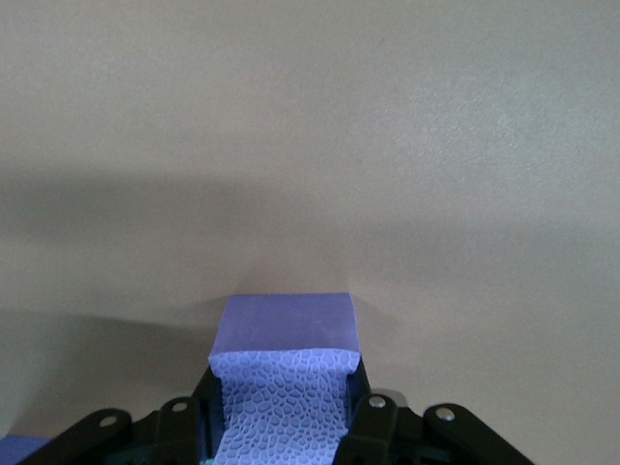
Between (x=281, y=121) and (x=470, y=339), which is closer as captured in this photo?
(x=281, y=121)

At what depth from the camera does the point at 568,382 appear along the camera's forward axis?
0.661ft

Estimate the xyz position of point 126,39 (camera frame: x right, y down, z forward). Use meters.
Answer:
(-0.084, -0.088, 0.167)

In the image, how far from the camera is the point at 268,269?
0.19 metres

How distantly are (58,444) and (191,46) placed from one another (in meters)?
0.16

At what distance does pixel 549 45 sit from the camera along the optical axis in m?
0.17

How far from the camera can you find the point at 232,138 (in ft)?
0.57

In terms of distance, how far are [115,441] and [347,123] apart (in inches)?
5.85

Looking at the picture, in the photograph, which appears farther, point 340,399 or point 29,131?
point 29,131

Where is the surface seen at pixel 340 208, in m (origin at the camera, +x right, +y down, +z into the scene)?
(0.014, -0.012, 0.182)

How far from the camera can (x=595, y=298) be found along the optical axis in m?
0.19

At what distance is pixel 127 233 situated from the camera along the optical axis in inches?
7.18

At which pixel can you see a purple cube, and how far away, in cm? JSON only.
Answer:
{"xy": [283, 324], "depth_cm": 16.0}

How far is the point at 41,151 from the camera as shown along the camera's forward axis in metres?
0.17

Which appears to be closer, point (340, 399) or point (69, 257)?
point (340, 399)

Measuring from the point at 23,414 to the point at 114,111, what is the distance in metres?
0.17

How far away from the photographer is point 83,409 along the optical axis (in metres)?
0.20

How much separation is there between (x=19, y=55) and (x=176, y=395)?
7.06 inches
